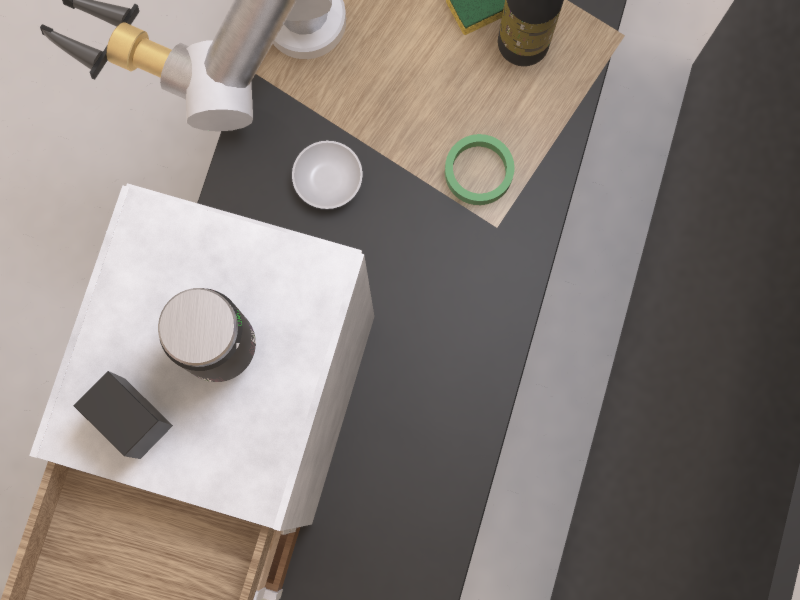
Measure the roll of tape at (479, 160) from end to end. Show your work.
Real span ≈ 10.1 cm
Endpoints: (479, 134), (479, 204)
Span in pixels = 204 - 134 = 70 px
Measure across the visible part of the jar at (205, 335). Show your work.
Real span ≈ 7.6 cm
Endpoints: (177, 364), (235, 306)
Span in pixels = sqrt((235 - 177)^2 + (364 - 306)^2) = 82 px
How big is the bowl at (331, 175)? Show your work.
Real span ≈ 9.7 cm
Endpoints: (292, 175), (361, 175)
Span in pixels = 361 - 292 = 69 px
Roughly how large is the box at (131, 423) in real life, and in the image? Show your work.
Real span ≈ 8.8 cm
Endpoints: (93, 385), (153, 445)
Span in pixels = sqrt((153 - 93)^2 + (445 - 385)^2) = 85 px
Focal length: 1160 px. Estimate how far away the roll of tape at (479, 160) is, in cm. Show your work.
Depth = focal length * real span / span in pixels = 1160 * 10.1 / 70 = 167.4 cm
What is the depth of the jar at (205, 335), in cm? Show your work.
Depth = focal length * real span / span in pixels = 1160 * 7.6 / 82 = 107.5 cm
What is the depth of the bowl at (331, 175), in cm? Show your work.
Depth = focal length * real span / span in pixels = 1160 * 9.7 / 69 = 163.1 cm
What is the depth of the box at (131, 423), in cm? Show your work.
Depth = focal length * real span / span in pixels = 1160 * 8.8 / 85 = 120.1 cm
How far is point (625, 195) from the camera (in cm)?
245.4
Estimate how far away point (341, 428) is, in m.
1.597
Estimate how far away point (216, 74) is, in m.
1.539
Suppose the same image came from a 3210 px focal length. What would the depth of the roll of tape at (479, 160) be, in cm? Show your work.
Depth = focal length * real span / span in pixels = 3210 * 10.1 / 70 = 463.2 cm
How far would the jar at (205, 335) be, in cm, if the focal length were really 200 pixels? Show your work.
Depth = focal length * real span / span in pixels = 200 * 7.6 / 82 = 18.5 cm
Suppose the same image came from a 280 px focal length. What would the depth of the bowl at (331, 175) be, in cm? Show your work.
Depth = focal length * real span / span in pixels = 280 * 9.7 / 69 = 39.4 cm
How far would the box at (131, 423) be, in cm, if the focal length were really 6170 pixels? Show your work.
Depth = focal length * real span / span in pixels = 6170 * 8.8 / 85 = 638.8 cm
